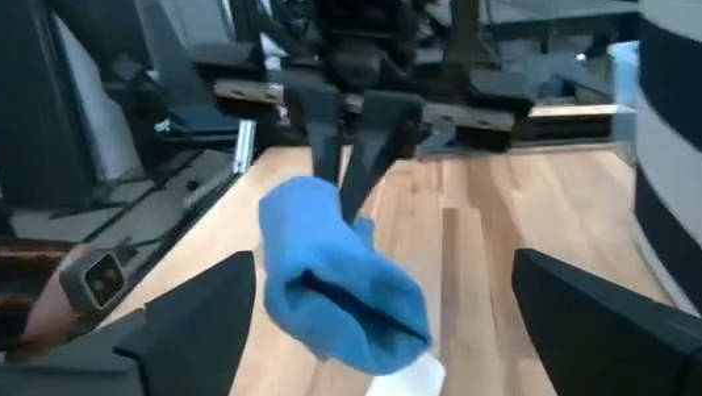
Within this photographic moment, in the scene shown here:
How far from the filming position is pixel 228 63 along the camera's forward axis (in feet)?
0.732

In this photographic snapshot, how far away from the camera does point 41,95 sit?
2299 mm

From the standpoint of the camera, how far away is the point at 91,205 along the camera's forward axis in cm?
262.6

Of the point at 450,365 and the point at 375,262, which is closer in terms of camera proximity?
the point at 375,262

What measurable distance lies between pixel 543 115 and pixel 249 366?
25.52 inches

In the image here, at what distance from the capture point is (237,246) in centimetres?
49.2

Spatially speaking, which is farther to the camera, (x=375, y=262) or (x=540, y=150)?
(x=540, y=150)

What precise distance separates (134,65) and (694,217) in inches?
32.21

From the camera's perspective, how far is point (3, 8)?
2095mm

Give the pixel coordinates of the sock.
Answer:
(337,283)

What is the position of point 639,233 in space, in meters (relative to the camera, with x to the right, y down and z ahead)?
(0.279, 0.034, 0.407)

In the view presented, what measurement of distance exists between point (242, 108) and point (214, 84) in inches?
0.93

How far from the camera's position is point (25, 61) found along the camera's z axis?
2.214 metres

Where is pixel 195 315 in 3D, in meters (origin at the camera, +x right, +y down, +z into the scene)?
(-0.027, 0.020, 0.072)

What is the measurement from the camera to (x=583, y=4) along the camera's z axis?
109.6cm

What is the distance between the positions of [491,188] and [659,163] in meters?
0.236

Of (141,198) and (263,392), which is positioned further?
(141,198)

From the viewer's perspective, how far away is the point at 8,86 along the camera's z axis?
2.269 meters
